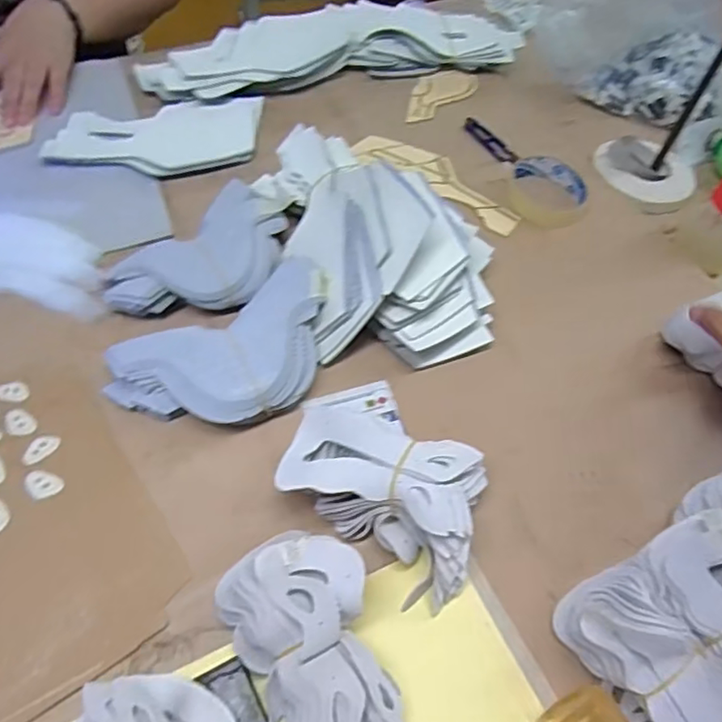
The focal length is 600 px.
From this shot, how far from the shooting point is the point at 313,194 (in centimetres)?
55.7

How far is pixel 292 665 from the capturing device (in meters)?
0.342

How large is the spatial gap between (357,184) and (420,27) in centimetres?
35.0

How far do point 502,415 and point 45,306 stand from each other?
1.286ft

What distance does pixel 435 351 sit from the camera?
501 millimetres

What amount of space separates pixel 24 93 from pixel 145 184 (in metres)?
0.175

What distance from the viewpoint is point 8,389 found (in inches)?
18.07

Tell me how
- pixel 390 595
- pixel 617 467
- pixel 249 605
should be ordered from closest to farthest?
pixel 249 605, pixel 390 595, pixel 617 467

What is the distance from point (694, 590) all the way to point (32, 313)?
0.532 meters

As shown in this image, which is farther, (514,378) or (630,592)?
(514,378)

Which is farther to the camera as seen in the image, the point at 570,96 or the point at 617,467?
the point at 570,96

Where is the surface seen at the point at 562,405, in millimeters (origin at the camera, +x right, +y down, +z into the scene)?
(168, 37, 501)

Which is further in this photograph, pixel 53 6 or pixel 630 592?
pixel 53 6

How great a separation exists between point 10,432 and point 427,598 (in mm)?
323

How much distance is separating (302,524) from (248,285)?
20.6 centimetres

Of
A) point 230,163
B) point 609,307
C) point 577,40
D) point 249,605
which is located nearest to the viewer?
point 249,605

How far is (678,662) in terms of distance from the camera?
34.9 cm

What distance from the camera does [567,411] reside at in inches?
19.63

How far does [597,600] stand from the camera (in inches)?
14.53

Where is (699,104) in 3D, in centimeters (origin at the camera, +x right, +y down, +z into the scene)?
(42.3, -32.0, 75.1)

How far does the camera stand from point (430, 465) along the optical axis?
397mm

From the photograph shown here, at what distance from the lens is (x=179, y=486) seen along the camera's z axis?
43.6 cm

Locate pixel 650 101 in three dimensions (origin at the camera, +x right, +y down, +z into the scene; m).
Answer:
(0.372, -0.333, 0.773)
